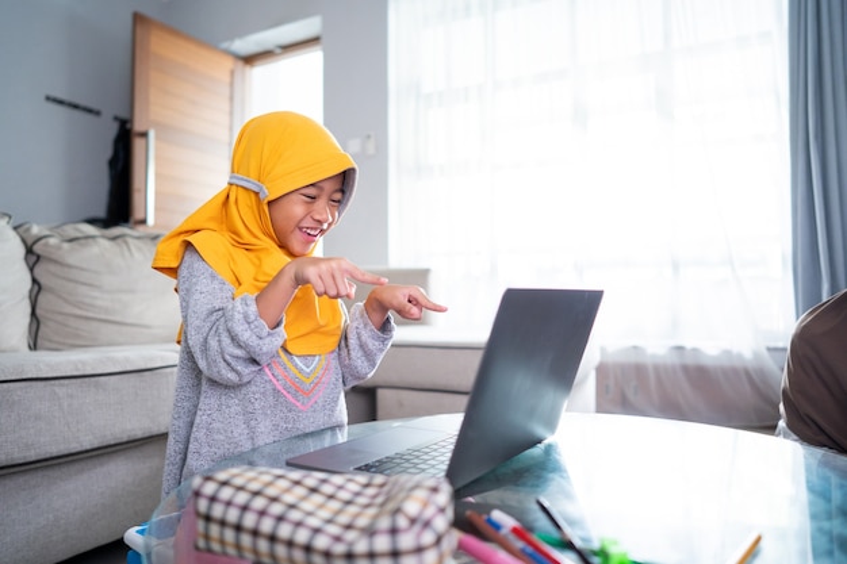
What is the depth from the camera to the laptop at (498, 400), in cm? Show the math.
Opposite edges: (289, 463), (602, 292)
True span parallel to the image plane ≈ 34.7 cm
Apparent span = √((602 - 289)² + (463 - 292)²) = 357 px
Focal length ≈ 570 px
Depth = focal length · true span / apparent span = 570 · 34.7 / 357 = 55.4 cm
